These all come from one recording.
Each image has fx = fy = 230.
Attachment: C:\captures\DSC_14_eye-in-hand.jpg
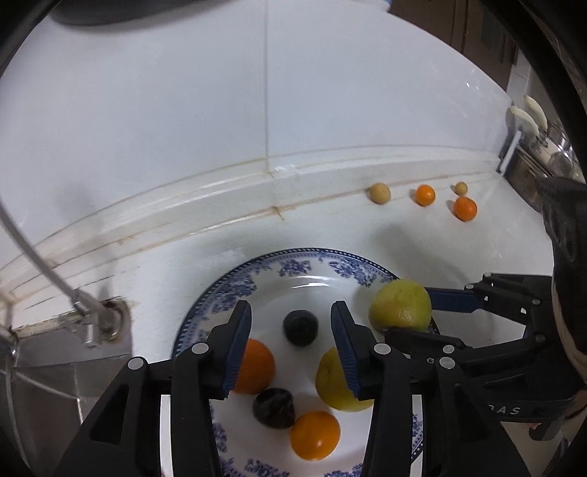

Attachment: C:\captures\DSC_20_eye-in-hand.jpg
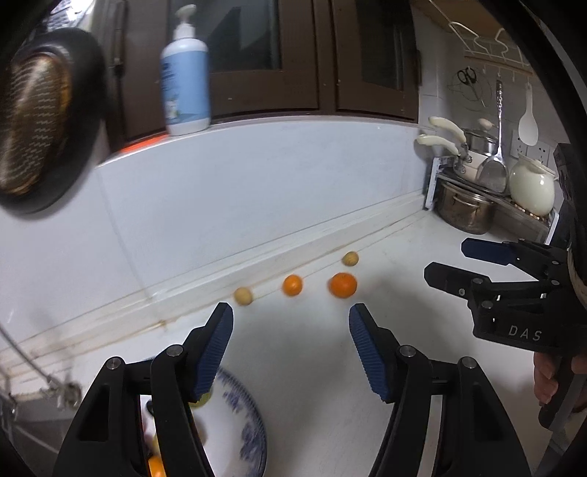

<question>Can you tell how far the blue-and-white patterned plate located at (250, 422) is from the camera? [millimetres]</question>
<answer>roughly 177 mm</answer>
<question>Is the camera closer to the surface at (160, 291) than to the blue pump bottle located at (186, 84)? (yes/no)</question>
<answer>no</answer>
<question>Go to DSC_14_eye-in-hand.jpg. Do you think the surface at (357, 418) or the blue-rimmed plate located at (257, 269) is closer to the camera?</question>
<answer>the surface at (357, 418)</answer>
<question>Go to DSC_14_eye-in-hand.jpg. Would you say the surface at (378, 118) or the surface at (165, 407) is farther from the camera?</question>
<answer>the surface at (378, 118)</answer>
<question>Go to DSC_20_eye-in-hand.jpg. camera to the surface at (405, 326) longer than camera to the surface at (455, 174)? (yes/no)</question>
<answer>no</answer>
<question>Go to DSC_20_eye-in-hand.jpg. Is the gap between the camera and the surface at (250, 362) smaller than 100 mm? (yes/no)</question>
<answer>no</answer>
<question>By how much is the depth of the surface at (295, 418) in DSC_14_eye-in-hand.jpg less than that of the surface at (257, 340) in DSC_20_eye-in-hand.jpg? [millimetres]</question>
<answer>163 mm</answer>
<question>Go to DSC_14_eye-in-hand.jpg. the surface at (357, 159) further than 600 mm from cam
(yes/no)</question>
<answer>no</answer>
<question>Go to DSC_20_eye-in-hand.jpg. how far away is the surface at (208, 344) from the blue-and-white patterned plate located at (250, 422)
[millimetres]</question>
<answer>roughly 168 mm</answer>
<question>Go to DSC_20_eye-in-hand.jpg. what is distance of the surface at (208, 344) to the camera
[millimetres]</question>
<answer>roughly 80 mm</answer>
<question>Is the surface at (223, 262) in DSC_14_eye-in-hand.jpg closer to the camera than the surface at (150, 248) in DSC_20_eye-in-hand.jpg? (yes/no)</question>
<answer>yes</answer>
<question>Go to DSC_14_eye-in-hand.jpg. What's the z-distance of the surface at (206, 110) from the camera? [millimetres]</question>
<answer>roughly 159 mm</answer>
